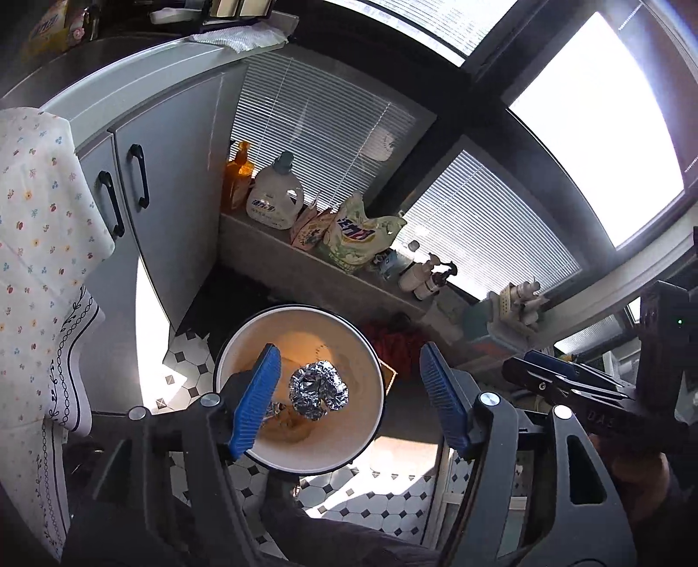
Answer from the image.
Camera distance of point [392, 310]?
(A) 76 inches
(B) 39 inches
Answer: B
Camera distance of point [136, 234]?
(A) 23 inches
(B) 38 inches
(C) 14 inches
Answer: C
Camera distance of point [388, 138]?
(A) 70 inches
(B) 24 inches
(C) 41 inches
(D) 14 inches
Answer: B
